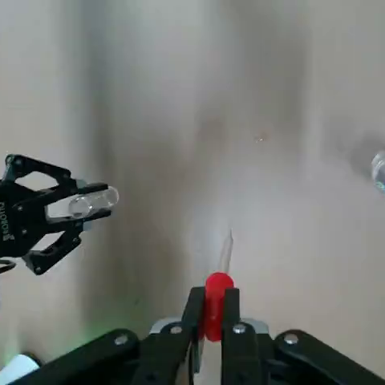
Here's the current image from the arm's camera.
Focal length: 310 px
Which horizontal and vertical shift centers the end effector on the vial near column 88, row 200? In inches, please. left by 6.6 in; up by 0.8 in
